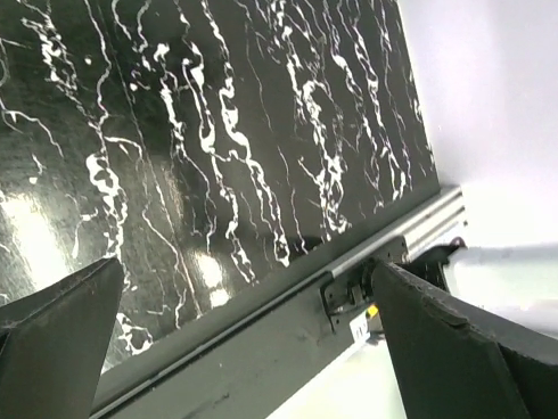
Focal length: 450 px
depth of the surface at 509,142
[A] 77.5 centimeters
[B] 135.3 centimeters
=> [A]
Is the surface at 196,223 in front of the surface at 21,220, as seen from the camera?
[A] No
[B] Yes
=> [A]
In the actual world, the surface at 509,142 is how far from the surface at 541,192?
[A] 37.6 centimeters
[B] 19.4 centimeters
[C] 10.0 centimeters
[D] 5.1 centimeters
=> [C]
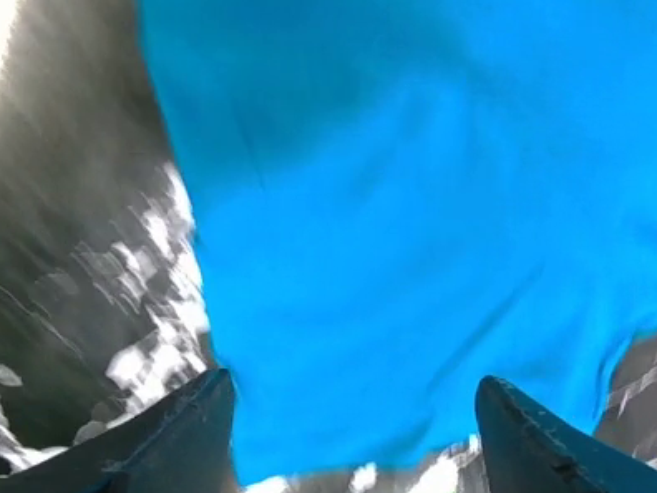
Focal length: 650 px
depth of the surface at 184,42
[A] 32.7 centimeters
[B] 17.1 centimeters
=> [B]
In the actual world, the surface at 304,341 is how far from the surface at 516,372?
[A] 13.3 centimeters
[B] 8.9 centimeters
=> [B]
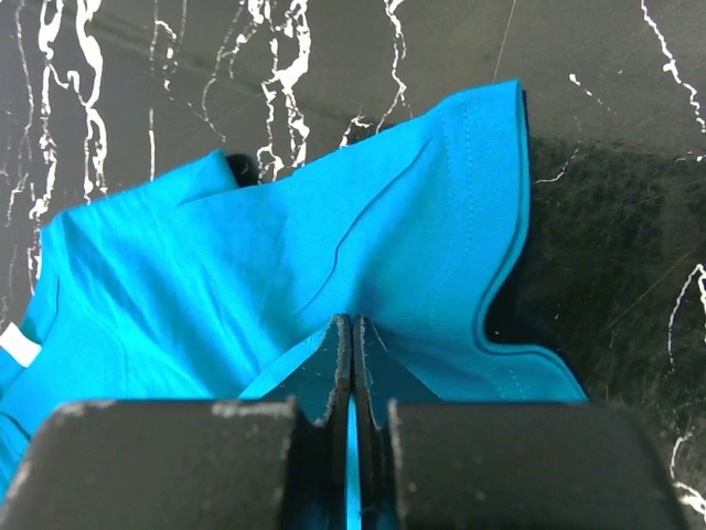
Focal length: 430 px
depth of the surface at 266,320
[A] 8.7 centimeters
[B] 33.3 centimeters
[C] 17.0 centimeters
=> [C]
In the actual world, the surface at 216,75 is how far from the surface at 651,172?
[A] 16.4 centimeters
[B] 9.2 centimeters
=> [A]
